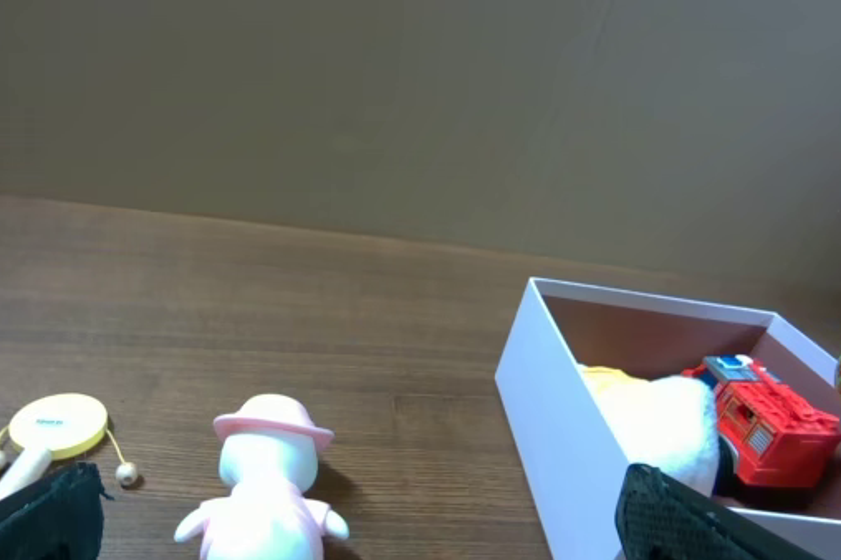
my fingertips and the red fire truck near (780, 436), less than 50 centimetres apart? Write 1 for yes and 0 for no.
1
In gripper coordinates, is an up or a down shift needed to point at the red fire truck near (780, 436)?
down
